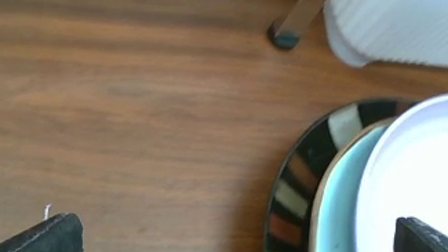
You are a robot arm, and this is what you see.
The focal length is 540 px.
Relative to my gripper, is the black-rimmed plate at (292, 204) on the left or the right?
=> I'm going with right.
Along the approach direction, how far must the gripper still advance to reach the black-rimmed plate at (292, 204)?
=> 9.3 cm more.
